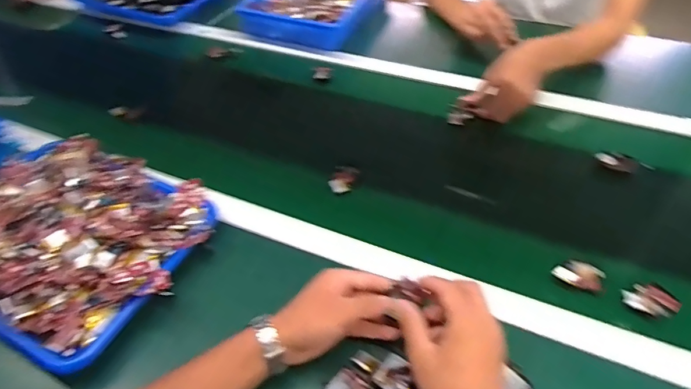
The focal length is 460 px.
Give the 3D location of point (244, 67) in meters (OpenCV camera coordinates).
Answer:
(-0.209, -0.265, 0.935)

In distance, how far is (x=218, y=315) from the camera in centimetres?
57.7

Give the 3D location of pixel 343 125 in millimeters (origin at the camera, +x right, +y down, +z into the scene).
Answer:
(-6, -173, 1137)

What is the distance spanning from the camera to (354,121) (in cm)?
114.7

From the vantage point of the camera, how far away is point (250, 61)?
932 millimetres

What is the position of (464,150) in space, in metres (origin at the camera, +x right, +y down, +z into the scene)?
(0.323, -0.123, 1.274)

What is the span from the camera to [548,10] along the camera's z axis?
40.53 inches

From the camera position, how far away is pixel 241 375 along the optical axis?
16.88 inches

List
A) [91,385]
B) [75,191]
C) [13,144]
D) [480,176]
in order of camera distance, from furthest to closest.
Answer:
[480,176] > [13,144] > [75,191] > [91,385]

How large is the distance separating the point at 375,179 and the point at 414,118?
0.625ft

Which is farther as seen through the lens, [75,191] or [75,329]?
[75,191]

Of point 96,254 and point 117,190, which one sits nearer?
point 96,254

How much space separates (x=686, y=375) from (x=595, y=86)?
61.1 centimetres

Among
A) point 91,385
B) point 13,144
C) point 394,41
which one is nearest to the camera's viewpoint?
point 91,385

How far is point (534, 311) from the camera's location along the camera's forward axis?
1.766 ft

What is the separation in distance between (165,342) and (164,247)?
106mm

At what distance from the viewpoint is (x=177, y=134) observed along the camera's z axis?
0.810 metres

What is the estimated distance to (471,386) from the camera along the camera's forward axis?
39.3 centimetres

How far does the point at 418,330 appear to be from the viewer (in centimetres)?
43.8

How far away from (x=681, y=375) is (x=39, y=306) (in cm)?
66.3

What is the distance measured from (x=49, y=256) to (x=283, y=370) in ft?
0.948

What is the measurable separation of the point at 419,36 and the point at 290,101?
0.372m

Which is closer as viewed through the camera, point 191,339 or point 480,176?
point 191,339
